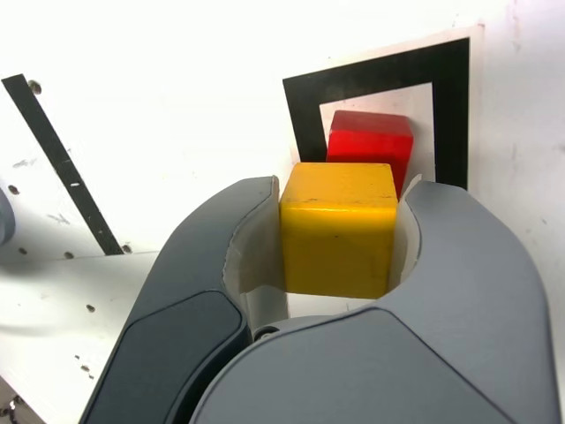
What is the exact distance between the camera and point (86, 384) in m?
0.426

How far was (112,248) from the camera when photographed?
29.3 cm

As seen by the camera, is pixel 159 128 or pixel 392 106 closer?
pixel 392 106

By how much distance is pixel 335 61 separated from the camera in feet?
0.611

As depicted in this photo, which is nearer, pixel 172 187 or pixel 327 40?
pixel 327 40

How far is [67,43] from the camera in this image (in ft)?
0.690

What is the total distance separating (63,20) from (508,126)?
263 mm

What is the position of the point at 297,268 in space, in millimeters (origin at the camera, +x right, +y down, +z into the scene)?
(6, 20, 123)

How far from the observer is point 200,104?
213 mm

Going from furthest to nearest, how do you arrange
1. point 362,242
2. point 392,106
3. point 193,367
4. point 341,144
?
point 392,106 > point 341,144 > point 362,242 > point 193,367

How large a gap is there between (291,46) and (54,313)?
357 mm

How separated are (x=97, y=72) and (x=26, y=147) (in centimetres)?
9.4

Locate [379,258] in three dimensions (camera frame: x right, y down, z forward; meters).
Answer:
(0.033, 0.015, 0.115)

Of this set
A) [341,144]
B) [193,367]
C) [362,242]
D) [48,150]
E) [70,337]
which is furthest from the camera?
[70,337]

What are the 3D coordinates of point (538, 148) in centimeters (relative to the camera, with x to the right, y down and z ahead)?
(14.3, -3.5, 18.8)

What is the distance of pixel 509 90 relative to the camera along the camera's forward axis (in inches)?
6.97

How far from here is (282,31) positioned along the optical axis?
18.4 centimetres

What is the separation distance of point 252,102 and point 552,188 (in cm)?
18.2

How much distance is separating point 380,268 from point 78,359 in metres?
0.420

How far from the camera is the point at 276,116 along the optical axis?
208 millimetres

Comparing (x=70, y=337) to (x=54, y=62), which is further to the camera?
(x=70, y=337)

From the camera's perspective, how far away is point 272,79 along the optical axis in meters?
0.197

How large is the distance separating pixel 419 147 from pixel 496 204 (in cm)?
6.1
